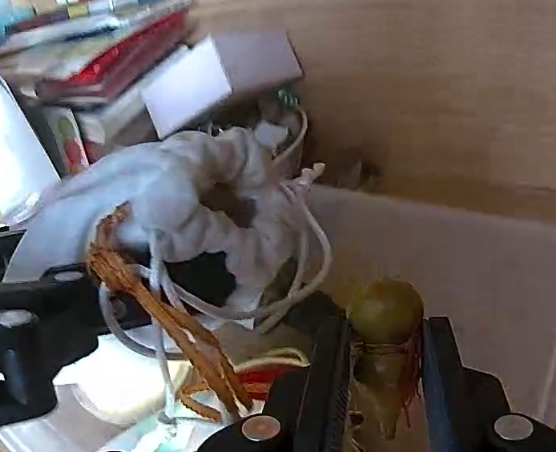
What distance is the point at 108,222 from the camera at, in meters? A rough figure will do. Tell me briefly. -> The distance between the lens and the point at 108,222 is 0.12 m.
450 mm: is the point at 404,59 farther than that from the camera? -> no
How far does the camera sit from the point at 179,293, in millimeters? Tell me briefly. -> In camera coordinates, the point at 179,293 has a depth of 119 mm.
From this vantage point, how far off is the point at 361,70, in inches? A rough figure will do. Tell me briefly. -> The distance from the camera to the point at 361,70 is 11 in.
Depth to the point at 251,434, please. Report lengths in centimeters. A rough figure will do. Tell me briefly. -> The point at 251,434 is at a depth of 8 cm.
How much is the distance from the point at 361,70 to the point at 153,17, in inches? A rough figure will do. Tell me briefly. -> The Euclidean distance from the point at 361,70 to the point at 153,17 measures 5 in.
